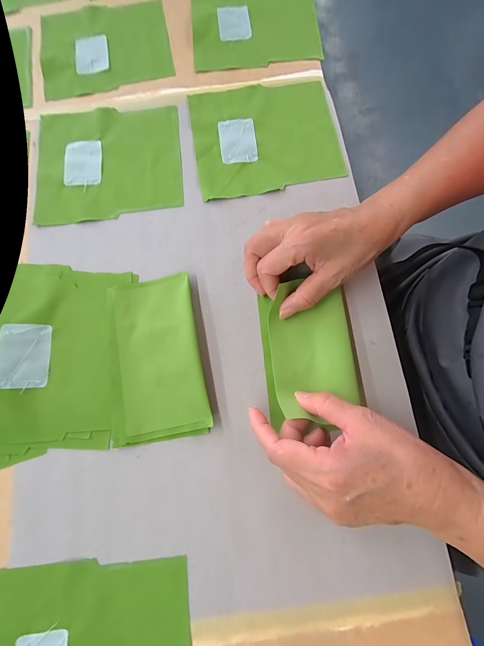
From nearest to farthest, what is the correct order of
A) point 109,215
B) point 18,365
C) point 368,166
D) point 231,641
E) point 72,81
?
point 231,641 → point 18,365 → point 109,215 → point 72,81 → point 368,166

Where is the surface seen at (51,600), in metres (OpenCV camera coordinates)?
(-0.154, 0.225, 0.225)

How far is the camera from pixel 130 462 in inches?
9.86

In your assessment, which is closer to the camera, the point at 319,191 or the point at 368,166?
the point at 319,191

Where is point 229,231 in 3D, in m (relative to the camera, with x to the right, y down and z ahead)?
(-0.014, -0.100, 0.304)

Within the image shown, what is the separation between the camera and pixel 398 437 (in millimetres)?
194

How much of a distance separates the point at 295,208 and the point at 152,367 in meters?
0.230

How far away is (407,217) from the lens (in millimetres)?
249

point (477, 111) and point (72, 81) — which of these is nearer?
point (477, 111)

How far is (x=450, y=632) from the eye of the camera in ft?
0.712

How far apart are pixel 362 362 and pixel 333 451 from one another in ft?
0.341

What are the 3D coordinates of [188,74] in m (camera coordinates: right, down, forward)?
(-0.067, -0.316, 0.353)

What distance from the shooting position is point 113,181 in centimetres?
31.9

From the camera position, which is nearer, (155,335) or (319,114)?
(155,335)

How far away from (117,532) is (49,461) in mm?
87

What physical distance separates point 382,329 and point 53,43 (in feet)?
1.777

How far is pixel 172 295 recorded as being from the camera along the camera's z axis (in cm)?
28.0

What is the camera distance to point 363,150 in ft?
4.045

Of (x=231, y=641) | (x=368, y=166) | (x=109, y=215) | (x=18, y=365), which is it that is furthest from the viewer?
(x=368, y=166)

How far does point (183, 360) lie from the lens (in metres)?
0.265

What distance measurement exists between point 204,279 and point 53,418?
0.194 metres

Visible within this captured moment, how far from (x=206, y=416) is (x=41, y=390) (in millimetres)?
158

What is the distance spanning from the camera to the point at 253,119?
13.21 inches
